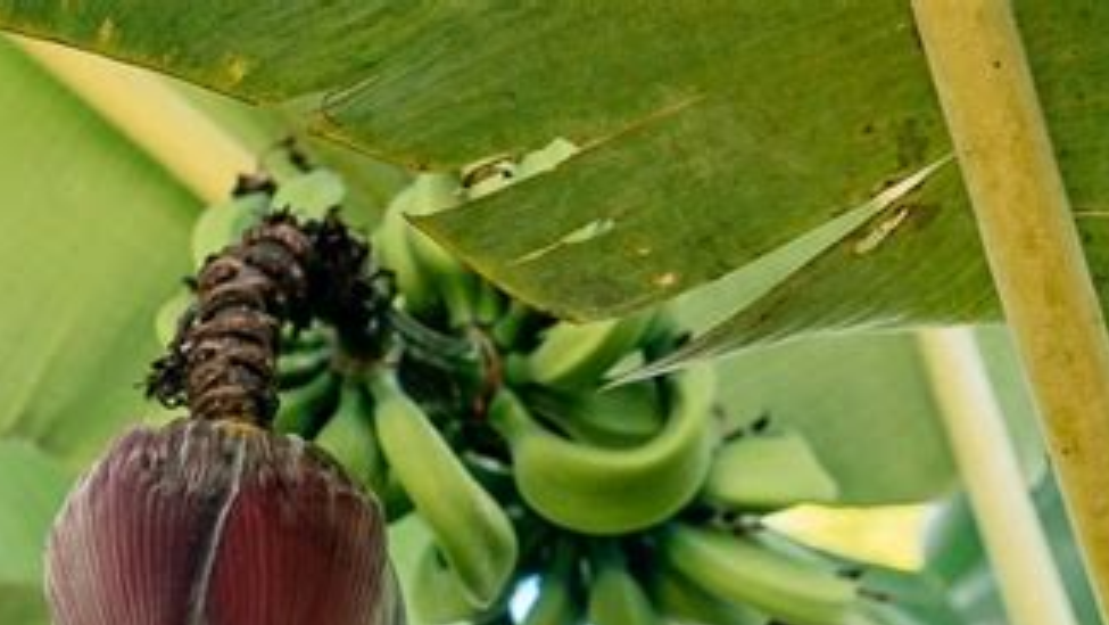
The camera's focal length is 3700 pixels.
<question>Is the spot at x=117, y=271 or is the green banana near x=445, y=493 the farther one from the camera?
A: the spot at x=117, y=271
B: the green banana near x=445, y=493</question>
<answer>A: the spot at x=117, y=271</answer>
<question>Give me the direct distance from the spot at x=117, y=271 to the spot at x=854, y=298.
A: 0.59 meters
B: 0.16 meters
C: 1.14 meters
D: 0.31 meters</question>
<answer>A: 0.59 meters</answer>
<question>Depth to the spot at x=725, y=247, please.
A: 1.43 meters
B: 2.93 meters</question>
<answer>A: 1.43 meters</answer>
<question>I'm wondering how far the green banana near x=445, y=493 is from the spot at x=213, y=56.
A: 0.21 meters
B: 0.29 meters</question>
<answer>B: 0.29 meters</answer>
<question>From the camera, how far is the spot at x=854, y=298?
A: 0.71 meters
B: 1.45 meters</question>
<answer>B: 1.45 meters</answer>
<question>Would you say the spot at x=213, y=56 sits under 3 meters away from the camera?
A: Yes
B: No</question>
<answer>A: Yes</answer>
